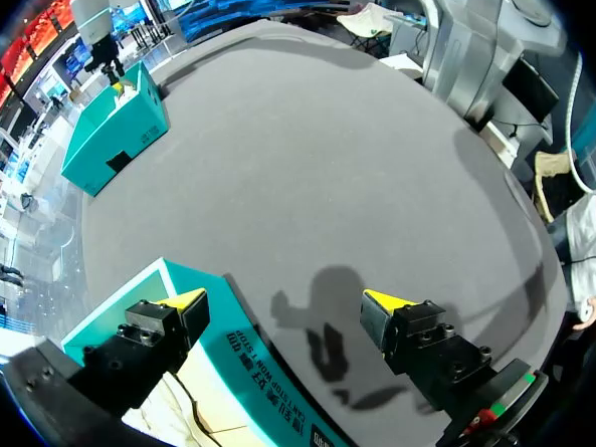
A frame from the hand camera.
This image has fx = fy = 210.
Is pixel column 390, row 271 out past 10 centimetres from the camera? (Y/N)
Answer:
Y.
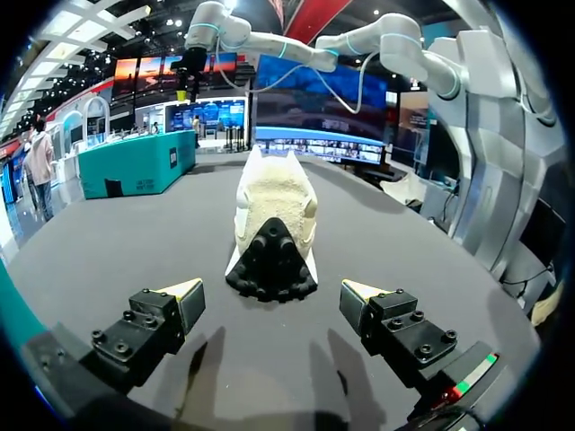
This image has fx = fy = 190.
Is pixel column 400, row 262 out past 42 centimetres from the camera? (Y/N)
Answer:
N.
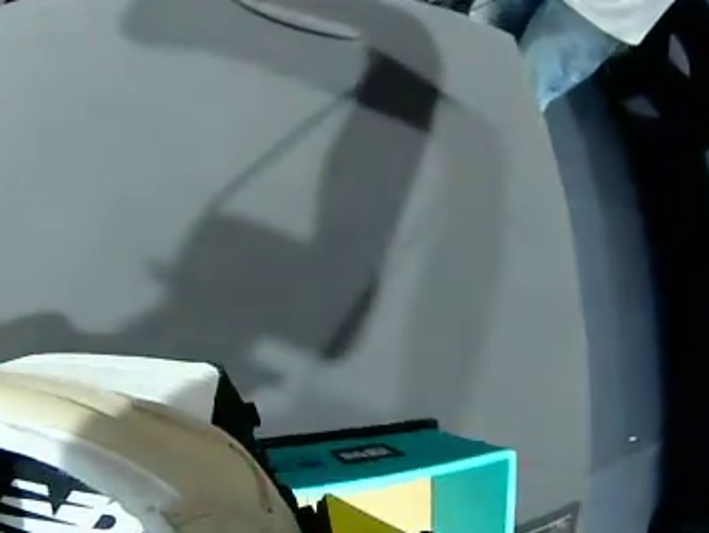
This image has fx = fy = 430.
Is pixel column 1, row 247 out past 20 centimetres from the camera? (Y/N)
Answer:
Y.
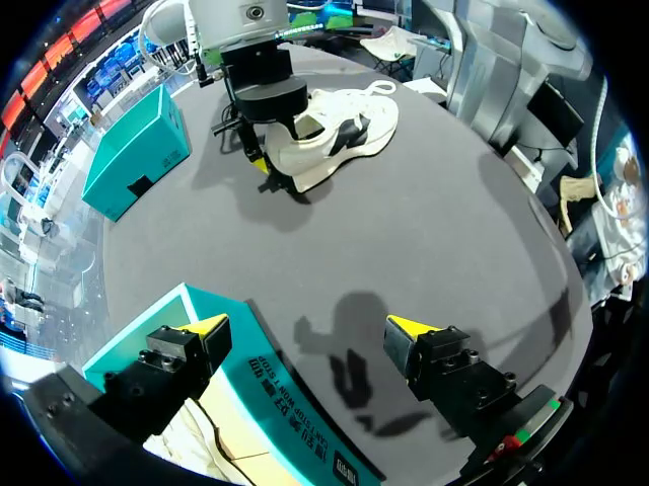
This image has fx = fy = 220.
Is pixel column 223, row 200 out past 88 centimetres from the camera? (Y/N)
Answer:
N.
